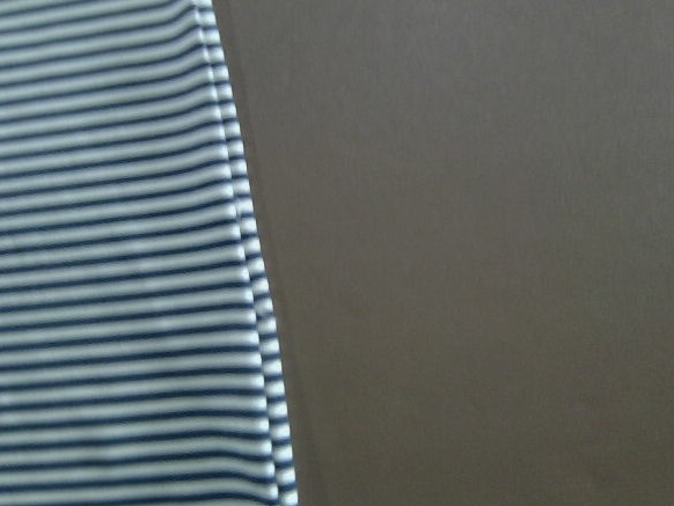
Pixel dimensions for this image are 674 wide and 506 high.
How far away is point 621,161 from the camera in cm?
16.5

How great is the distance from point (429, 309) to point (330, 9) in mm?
103

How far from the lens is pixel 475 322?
0.545 feet

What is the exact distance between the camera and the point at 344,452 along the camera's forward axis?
0.541 ft

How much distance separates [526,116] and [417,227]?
49 millimetres

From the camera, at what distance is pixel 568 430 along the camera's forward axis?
0.528 ft

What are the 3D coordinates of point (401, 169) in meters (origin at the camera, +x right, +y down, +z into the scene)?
(0.021, -0.027, 0.171)

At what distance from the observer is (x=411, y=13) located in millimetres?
173

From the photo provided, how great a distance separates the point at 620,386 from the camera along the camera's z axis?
6.32 inches

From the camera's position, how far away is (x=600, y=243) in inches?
6.46

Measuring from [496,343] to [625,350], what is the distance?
38mm

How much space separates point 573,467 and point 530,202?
0.081 meters

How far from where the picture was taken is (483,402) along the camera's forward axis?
0.164 metres

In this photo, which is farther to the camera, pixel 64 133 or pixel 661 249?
pixel 64 133

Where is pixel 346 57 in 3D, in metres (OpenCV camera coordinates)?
(0.003, -0.064, 0.174)

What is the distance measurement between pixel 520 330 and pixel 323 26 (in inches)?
4.56

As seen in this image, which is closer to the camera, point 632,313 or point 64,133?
point 632,313

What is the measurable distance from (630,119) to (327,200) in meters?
0.097

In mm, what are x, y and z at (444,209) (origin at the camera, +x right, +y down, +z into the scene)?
(34, -14, 169)

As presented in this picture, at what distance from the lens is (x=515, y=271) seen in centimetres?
16.6
